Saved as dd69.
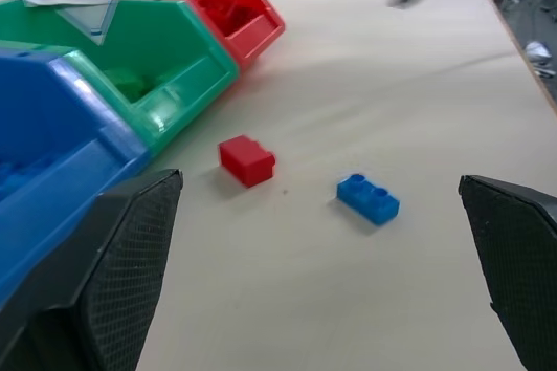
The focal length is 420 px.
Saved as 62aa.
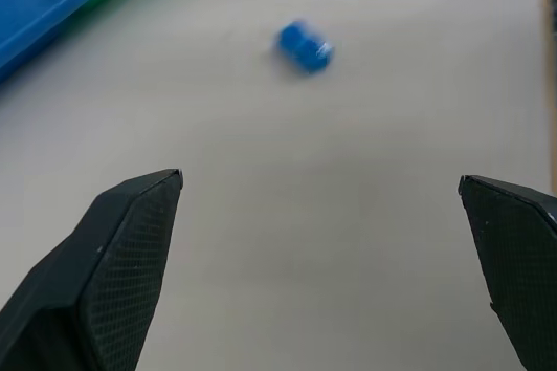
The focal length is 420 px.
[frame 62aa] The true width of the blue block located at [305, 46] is 19 millimetres.
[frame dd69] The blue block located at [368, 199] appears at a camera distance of 206 millimetres.
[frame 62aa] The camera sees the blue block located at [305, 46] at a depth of 211 millimetres.
